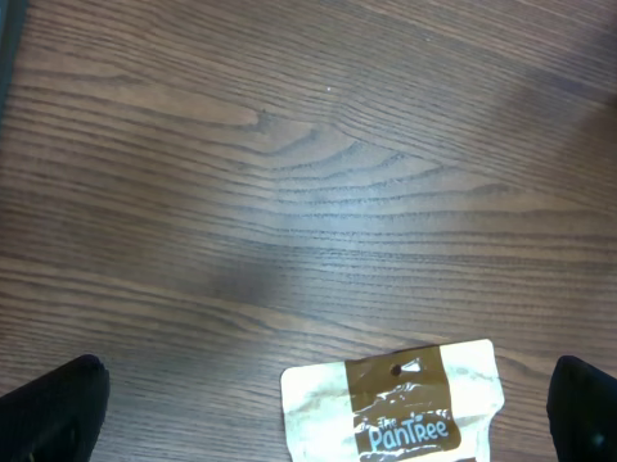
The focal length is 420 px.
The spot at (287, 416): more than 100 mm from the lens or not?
Yes
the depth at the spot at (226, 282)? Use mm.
269 mm
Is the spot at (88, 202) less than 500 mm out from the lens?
Yes
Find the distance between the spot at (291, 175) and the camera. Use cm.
28 cm
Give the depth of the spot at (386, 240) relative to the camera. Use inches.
11 in
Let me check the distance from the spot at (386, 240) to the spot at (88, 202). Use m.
0.19 m
